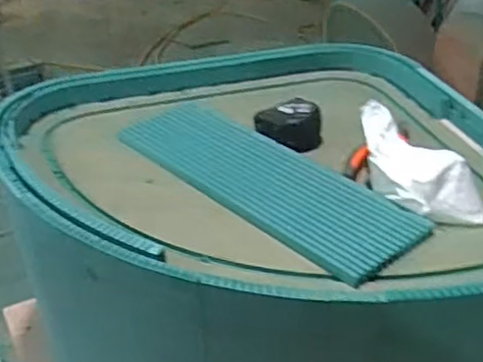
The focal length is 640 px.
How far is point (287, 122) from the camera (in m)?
0.794
